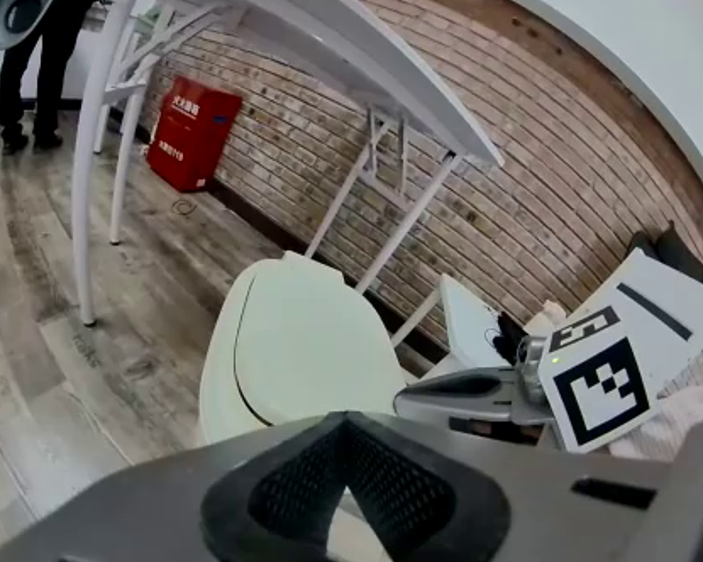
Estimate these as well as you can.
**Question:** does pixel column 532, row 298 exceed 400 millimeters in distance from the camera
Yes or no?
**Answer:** Yes

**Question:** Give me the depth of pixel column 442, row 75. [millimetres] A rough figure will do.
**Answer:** About 786 millimeters.

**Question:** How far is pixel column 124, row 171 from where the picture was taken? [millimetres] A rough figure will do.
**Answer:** Roughly 533 millimeters.

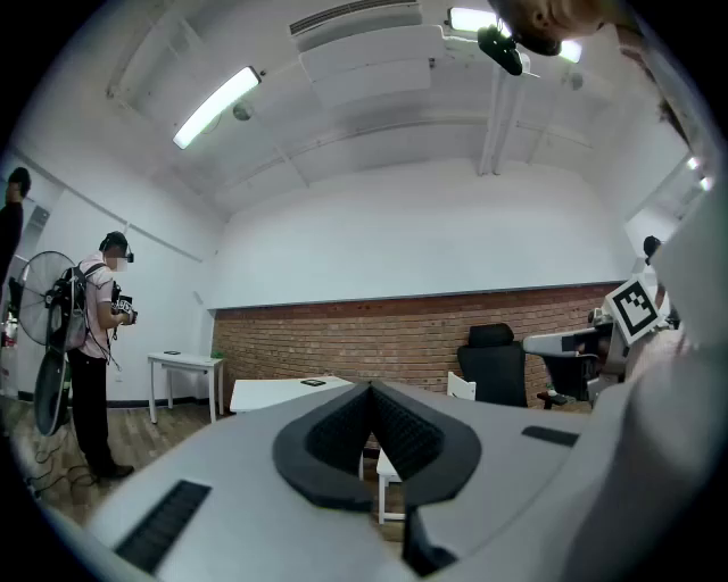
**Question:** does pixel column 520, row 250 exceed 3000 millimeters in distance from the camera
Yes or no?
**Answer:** No

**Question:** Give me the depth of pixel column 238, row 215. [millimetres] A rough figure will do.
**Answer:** About 2421 millimeters.

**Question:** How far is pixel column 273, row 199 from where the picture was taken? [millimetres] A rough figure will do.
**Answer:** Roughly 2217 millimeters.

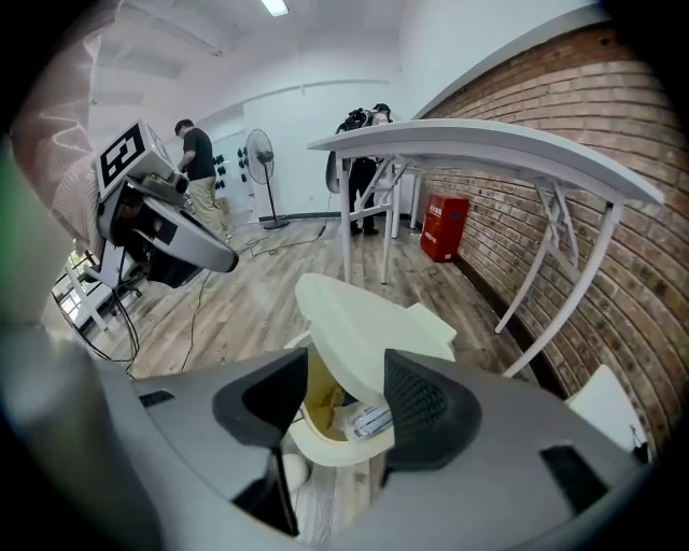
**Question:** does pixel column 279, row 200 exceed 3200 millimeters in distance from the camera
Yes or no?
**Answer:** No

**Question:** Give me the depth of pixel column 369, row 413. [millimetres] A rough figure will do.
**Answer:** About 333 millimeters.

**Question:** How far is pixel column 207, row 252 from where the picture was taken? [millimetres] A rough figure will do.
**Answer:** Roughly 111 millimeters.

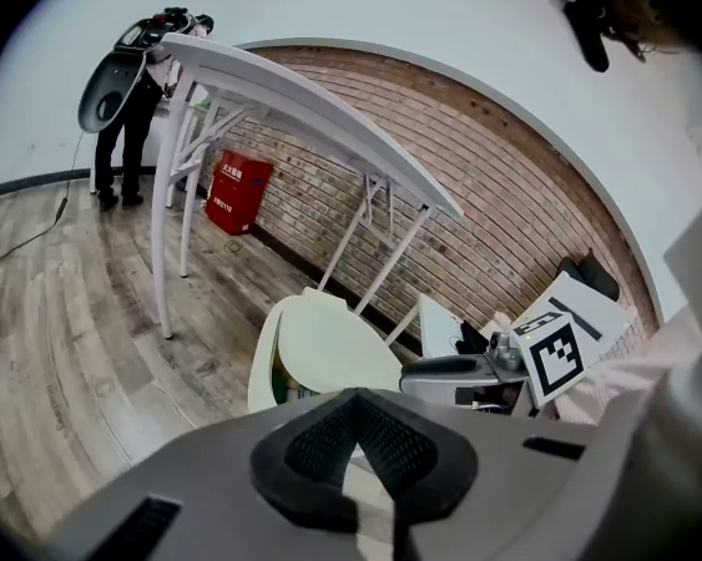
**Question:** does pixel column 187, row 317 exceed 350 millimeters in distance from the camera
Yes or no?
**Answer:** Yes

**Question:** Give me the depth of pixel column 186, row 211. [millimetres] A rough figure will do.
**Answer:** About 557 millimeters.

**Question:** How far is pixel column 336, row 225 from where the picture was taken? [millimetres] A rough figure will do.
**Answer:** Roughly 1098 millimeters.

